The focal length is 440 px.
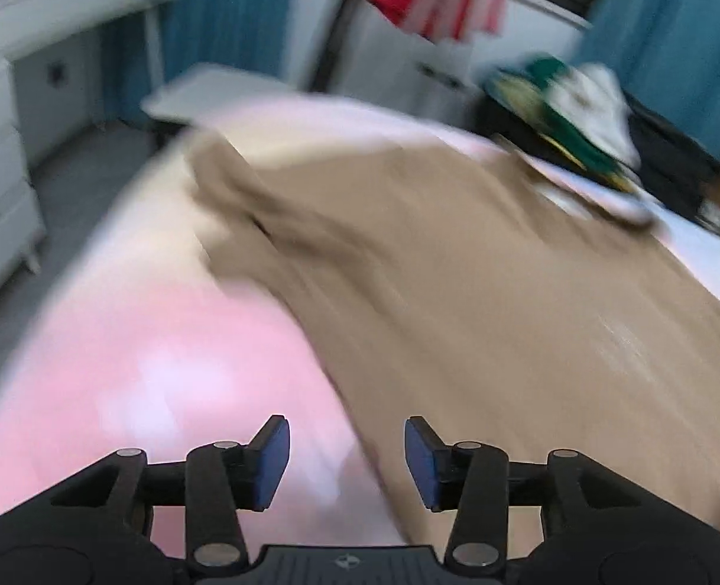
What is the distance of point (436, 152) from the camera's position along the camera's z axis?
1.346 ft

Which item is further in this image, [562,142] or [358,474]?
[562,142]

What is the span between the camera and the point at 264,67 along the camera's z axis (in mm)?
1591

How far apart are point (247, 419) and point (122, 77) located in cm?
198.8

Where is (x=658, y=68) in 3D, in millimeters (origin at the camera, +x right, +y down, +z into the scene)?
(1182, -909, 1283)

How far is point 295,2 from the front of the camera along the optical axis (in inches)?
56.91

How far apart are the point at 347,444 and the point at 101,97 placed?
2.087m

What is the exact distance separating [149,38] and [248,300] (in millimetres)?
1753

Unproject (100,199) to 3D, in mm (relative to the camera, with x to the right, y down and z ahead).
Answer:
(-917, -348, 1357)

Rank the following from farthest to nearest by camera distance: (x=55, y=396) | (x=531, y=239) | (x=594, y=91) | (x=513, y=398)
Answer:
(x=594, y=91)
(x=531, y=239)
(x=513, y=398)
(x=55, y=396)

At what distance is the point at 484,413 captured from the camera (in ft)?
0.839

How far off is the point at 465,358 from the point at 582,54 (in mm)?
1644

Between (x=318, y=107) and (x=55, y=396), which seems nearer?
(x=55, y=396)

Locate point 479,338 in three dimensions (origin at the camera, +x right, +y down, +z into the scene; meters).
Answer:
(0.082, 0.031, 0.295)

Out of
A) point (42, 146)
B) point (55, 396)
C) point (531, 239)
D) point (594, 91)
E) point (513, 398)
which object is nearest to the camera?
point (55, 396)

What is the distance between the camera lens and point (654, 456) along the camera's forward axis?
25.3cm

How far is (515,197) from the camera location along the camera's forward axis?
43.0 centimetres

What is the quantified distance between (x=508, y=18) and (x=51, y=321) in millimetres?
1691

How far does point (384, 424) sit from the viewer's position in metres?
0.237

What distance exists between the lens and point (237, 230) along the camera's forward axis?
31.6 cm

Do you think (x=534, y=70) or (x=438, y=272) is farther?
(x=534, y=70)

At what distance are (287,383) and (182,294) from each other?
0.091 m

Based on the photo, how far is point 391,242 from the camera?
13.02 inches
